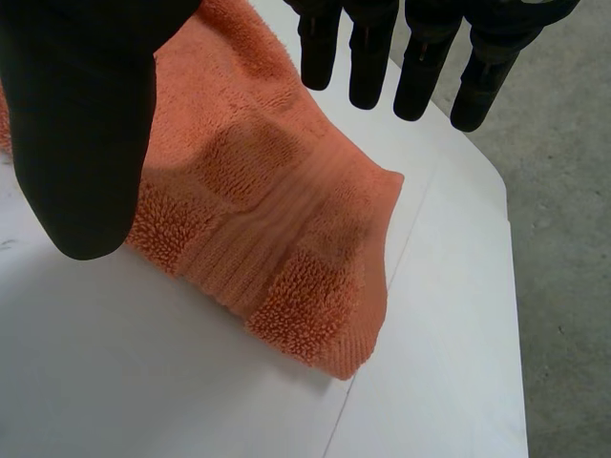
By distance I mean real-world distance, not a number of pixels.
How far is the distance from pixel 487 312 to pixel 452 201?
0.130m

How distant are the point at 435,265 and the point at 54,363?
0.249 m

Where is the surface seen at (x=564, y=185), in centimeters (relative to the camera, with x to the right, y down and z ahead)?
(41.1, -6.3, 58.3)

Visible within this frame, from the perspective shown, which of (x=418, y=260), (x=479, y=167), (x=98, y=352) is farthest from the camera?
(x=479, y=167)

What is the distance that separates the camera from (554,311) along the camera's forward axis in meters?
0.687

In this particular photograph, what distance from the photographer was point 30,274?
0.399 feet

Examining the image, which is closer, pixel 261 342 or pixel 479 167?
pixel 261 342

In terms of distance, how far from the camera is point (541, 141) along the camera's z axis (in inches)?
22.36

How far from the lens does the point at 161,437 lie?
0.388 feet

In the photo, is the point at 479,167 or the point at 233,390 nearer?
the point at 233,390

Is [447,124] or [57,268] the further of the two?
[447,124]

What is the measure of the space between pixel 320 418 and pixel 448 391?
97 millimetres

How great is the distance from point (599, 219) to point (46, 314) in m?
0.721

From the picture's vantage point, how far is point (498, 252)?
38.4cm

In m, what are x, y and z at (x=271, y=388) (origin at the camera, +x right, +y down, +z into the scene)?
(-0.012, 0.065, 0.150)

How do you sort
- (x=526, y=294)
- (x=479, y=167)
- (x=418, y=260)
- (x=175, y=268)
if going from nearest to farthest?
1. (x=175, y=268)
2. (x=418, y=260)
3. (x=479, y=167)
4. (x=526, y=294)

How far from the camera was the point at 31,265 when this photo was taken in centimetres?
12.3

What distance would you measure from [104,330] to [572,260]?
2.389 ft

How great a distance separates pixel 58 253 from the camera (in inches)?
5.14

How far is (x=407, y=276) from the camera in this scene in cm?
25.5

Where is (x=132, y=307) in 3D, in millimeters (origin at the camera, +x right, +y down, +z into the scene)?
(-62, 30, 135)

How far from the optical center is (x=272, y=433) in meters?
0.140

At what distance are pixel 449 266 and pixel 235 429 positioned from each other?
22.2 centimetres
